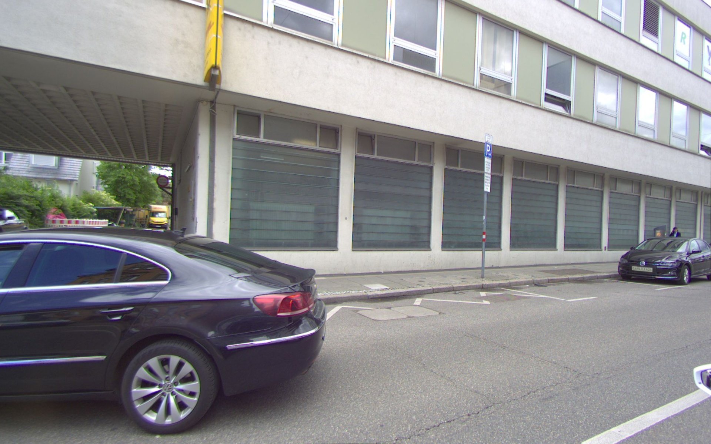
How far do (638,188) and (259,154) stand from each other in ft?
63.1

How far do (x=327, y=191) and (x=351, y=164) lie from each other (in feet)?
3.31

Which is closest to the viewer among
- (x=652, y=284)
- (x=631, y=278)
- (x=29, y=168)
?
(x=652, y=284)

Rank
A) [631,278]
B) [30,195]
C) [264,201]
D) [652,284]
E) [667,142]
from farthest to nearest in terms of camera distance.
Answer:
[30,195], [667,142], [631,278], [652,284], [264,201]

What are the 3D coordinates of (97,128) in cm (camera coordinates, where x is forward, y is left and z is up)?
(1226, 878, 311)

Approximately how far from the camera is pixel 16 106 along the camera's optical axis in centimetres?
985

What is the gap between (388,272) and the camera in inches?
408

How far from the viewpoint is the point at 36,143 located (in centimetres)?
1525

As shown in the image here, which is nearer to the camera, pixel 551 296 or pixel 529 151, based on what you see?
pixel 551 296

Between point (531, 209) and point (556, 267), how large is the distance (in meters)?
2.80

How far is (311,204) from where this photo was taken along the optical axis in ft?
33.2

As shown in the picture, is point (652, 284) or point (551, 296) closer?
point (551, 296)

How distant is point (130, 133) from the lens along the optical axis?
1272cm

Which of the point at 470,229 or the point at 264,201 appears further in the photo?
the point at 470,229

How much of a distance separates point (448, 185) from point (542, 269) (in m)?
4.16

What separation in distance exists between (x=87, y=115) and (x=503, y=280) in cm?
1264

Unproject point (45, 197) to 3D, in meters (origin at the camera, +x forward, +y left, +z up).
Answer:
(22.77, 19.55, 1.64)

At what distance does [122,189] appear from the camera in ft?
131

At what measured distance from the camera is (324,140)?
10.2 m

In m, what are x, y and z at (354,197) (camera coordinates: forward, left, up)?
(10.63, 0.10, 0.77)

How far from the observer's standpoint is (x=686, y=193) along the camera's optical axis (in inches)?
845

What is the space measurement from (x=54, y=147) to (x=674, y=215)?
3188cm

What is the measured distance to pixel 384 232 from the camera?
11421mm
